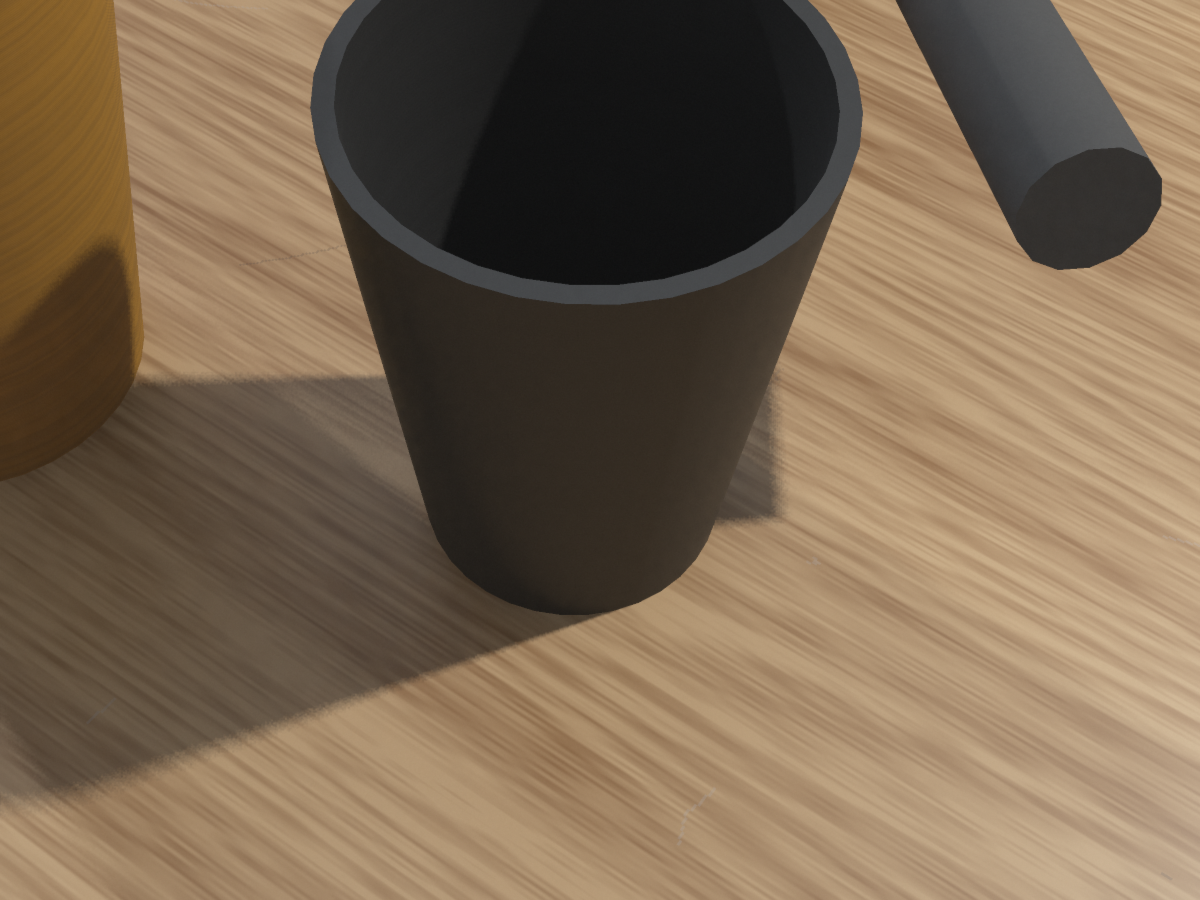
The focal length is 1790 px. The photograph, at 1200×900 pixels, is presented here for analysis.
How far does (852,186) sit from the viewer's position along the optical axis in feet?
1.15

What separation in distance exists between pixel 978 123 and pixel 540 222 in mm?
71

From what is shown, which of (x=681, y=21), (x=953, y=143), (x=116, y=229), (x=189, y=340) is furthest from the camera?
(x=953, y=143)

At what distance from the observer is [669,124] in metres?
0.27

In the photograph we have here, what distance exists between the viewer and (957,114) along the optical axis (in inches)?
11.08

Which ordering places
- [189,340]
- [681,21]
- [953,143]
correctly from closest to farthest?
[681,21] → [189,340] → [953,143]

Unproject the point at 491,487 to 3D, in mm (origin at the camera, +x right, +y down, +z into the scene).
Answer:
(-16, 5, 258)

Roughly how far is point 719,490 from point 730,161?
50mm

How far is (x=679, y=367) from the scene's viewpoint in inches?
8.99

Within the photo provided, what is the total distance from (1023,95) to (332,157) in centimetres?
10.5

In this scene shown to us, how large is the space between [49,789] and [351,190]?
11.1 centimetres

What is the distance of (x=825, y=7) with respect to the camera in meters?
0.38

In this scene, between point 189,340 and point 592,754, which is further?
point 189,340

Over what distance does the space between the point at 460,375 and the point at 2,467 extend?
10.6cm

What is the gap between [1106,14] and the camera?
38.2 centimetres

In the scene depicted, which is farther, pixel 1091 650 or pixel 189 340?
pixel 189 340

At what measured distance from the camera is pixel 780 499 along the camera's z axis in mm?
307

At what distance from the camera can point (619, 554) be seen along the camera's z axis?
274 mm

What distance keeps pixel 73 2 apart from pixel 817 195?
0.337ft

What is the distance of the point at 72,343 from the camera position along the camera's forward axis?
286mm

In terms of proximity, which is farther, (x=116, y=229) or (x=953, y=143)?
(x=953, y=143)

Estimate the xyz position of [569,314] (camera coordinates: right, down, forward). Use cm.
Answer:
(-0.4, -1.6, 21.3)

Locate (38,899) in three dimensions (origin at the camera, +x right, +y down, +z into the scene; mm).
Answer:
(-82, 66, 261)
